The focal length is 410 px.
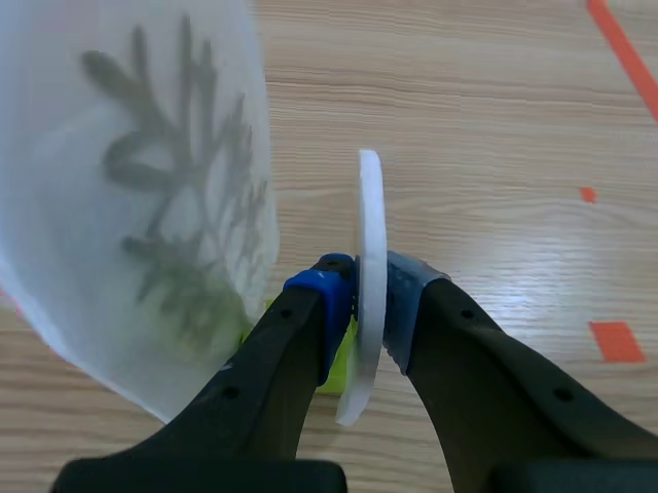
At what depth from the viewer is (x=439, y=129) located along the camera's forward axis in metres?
0.25

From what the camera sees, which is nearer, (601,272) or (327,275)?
(327,275)

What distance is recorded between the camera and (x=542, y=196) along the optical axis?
0.23m

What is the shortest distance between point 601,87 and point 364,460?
0.30m

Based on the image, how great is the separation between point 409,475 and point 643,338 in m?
0.13

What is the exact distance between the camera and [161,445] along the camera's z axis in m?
0.07

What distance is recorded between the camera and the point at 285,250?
0.643 ft

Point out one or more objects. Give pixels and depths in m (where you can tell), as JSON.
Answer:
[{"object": "fern-like leaf", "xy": [183, 173]}, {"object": "thin white card", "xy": [367, 236], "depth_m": 0.117}]

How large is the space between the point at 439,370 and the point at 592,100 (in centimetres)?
26.6

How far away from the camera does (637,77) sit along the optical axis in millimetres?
301

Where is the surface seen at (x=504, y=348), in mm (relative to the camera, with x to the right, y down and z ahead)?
(40, 22, 94)

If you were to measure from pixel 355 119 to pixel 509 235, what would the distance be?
0.11m

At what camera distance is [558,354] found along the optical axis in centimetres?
18.0

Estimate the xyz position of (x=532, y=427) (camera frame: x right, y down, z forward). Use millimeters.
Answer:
(39, 34, 78)

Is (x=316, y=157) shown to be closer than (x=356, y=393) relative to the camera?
No

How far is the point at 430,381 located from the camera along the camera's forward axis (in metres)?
0.12

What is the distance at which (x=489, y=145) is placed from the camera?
0.809 feet

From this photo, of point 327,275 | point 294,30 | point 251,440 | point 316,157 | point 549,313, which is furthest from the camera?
point 294,30
